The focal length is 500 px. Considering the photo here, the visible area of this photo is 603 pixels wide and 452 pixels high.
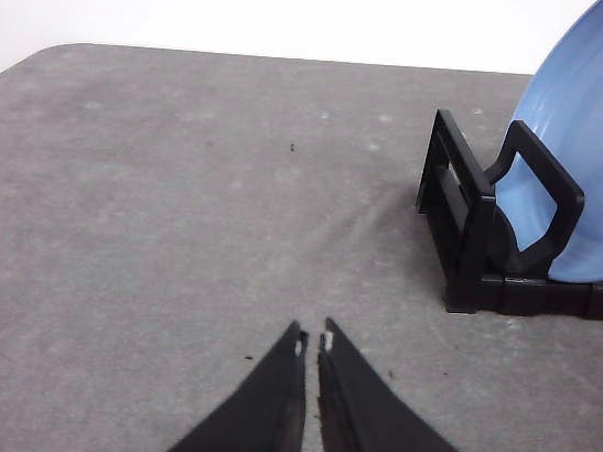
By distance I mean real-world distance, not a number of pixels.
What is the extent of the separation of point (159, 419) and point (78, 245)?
0.502 feet

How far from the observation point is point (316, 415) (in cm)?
23.5

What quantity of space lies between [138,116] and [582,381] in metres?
0.450

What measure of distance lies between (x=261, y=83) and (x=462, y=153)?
38.0cm

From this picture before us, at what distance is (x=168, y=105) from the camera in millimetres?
548

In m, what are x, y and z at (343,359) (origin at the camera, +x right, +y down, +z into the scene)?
(0.008, 0.027, 0.101)

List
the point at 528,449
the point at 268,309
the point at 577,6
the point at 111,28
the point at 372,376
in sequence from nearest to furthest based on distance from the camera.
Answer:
the point at 372,376, the point at 528,449, the point at 268,309, the point at 577,6, the point at 111,28

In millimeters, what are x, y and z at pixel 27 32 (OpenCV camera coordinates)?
(-393, -278, 725)

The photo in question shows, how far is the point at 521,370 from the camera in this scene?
0.861 feet

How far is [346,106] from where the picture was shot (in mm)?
569

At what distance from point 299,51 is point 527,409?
1.928 feet

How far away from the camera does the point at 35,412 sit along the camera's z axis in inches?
9.16

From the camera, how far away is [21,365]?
25.4cm

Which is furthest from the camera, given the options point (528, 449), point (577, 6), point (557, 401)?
point (577, 6)

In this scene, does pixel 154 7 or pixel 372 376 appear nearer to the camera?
pixel 372 376

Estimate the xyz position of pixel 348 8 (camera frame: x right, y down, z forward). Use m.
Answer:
(0.064, -0.295, 0.672)

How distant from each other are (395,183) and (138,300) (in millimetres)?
232

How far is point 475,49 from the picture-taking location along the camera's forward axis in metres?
0.690

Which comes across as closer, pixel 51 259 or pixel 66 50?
pixel 51 259

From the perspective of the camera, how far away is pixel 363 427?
7.8 cm

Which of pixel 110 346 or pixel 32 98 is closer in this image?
pixel 110 346

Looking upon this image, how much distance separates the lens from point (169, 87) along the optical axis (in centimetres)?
59.3

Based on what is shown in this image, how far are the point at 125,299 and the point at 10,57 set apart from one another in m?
0.628
